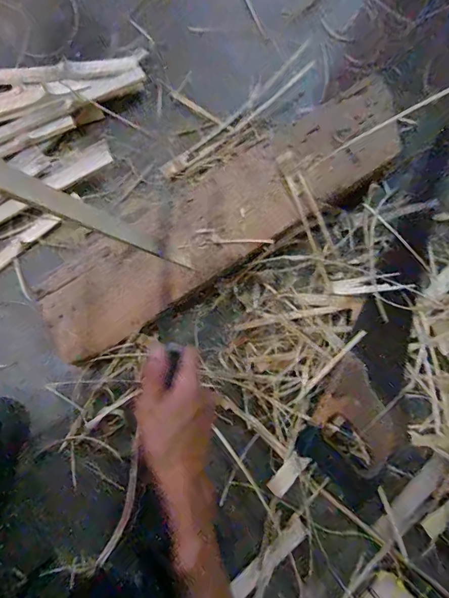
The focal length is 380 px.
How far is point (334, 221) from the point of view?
20.84 inches

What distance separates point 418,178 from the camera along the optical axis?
544 millimetres

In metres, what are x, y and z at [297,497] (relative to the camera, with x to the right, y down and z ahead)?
(0.090, 0.244, 0.461)

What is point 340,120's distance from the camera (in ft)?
1.625

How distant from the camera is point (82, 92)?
532mm

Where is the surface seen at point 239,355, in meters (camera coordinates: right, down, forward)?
(0.020, 0.074, 0.488)

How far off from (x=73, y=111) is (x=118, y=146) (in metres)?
0.075

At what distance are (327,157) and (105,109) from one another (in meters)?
0.324

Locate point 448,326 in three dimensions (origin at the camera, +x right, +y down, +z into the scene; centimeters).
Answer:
(29.1, 3.5, 48.9)

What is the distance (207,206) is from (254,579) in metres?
0.463

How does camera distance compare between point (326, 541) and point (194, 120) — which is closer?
point (326, 541)

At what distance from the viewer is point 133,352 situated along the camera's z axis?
0.489 metres

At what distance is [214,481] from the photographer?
1.556 feet

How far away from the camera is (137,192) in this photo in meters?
0.530

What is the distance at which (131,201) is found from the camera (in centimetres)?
52.4

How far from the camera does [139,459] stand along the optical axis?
47.4 centimetres

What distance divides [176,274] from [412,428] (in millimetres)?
348

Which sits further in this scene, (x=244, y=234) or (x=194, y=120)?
(x=194, y=120)

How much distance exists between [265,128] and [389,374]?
0.375 metres

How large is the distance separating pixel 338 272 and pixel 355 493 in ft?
0.922
